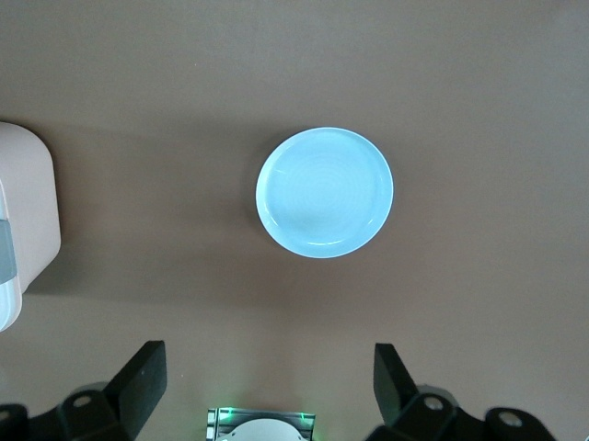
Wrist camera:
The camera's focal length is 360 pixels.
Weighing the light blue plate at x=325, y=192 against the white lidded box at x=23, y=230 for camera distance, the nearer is the white lidded box.
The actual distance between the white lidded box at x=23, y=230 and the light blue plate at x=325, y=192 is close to 0.36 m.
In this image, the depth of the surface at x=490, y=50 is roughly 0.43 m.
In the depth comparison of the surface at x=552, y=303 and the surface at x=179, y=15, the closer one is the surface at x=179, y=15.
